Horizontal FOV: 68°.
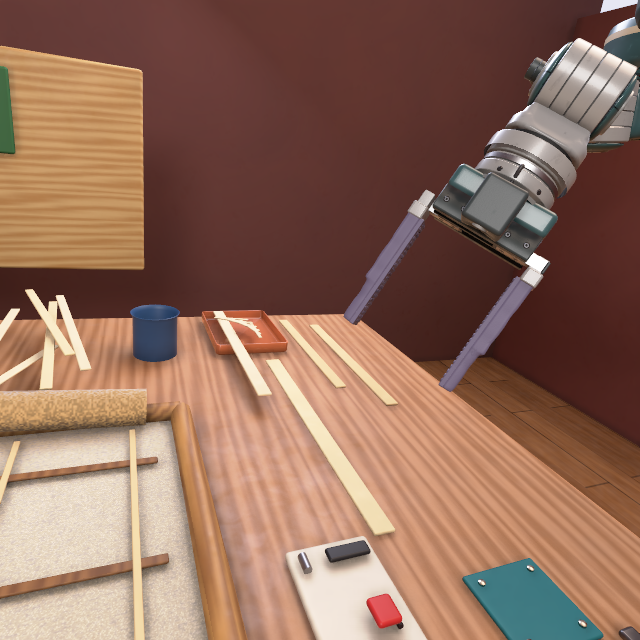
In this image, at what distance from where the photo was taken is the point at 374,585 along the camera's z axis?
486 mm

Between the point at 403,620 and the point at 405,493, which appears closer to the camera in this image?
the point at 403,620

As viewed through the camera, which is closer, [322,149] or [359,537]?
[359,537]

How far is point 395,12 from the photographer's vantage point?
7.135 feet

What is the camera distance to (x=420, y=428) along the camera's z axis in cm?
81.1

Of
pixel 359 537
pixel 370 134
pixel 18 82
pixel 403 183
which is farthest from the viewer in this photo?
pixel 403 183

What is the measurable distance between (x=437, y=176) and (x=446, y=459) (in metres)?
2.122

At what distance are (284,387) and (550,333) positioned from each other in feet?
7.640

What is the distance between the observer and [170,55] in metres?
1.909

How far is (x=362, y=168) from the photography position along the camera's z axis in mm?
2379

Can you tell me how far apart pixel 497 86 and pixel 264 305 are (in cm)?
169.7

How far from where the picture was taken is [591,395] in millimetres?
2504

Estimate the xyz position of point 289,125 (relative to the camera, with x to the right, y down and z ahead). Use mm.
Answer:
(-141, -901, 2175)

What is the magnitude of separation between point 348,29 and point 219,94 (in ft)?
2.184

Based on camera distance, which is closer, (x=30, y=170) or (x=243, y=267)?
(x=30, y=170)

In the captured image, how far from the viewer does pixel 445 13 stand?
7.420 feet

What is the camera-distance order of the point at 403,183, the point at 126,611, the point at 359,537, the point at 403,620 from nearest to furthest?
the point at 126,611
the point at 403,620
the point at 359,537
the point at 403,183

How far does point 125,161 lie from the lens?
4.674ft

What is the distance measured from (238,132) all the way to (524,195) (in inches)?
78.84

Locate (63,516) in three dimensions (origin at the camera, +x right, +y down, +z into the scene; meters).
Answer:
(-0.281, 0.216, 0.515)

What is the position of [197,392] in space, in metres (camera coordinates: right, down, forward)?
(-0.219, 0.130, 0.840)

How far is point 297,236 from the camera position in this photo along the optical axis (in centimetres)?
237.7

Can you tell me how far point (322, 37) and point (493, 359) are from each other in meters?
2.181
